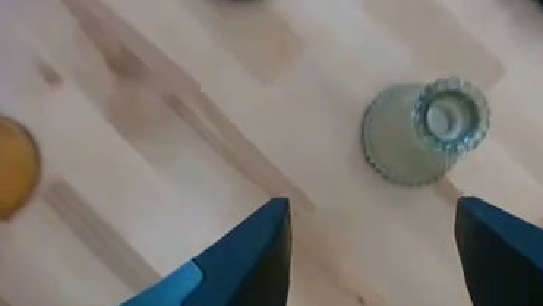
Suppose the image is cut down the middle and the two halves trade places. Would the pale greenish holder @ (422, 133) then sit in the right-hand half?
a. yes b. no
b.
Would shoving the pale greenish holder @ (422, 133) leftward bring it closer to the middle of the picture?
a. no b. yes
b.
